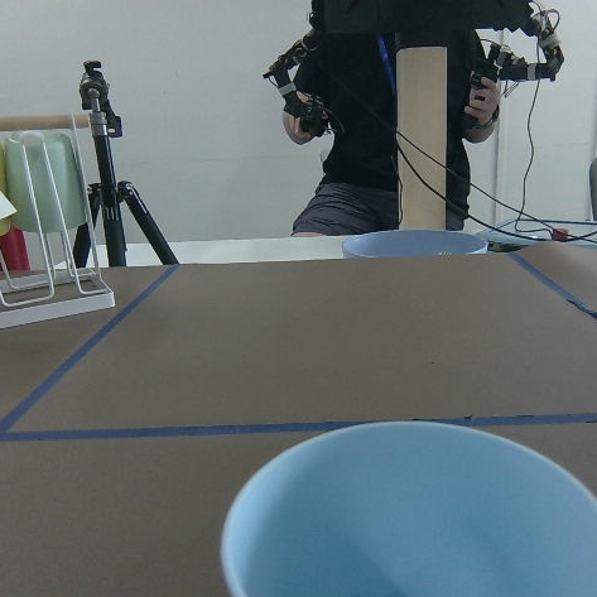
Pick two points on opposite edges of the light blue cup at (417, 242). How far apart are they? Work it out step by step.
Physical span: about 19.8 cm
Edges: (342, 244), (486, 241)
Apparent span = sqrt((486 - 342)^2 + (244 - 241)^2) = 144 px
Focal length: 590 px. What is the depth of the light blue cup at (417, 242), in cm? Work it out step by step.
Depth = focal length * physical span / apparent span = 590 * 19.8 / 144 = 81.1 cm
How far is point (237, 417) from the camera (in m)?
0.340
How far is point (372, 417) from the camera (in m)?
0.334
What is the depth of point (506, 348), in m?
0.421
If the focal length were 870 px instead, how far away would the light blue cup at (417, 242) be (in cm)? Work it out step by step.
Depth = focal length * physical span / apparent span = 870 * 19.8 / 144 = 119.6 cm
